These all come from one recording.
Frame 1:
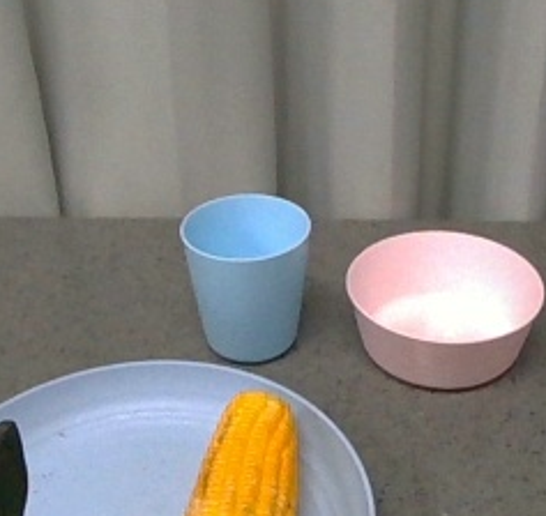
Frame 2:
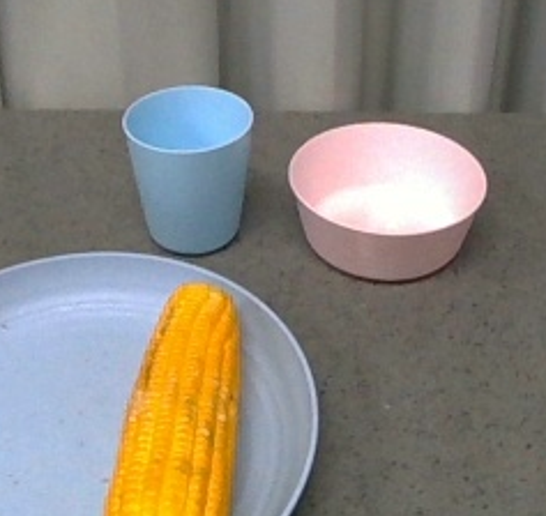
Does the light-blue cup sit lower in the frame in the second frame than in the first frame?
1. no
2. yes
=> 1. no
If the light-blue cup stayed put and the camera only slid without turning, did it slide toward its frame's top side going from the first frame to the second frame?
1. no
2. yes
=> 1. no
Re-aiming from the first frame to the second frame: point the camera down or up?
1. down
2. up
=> 1. down
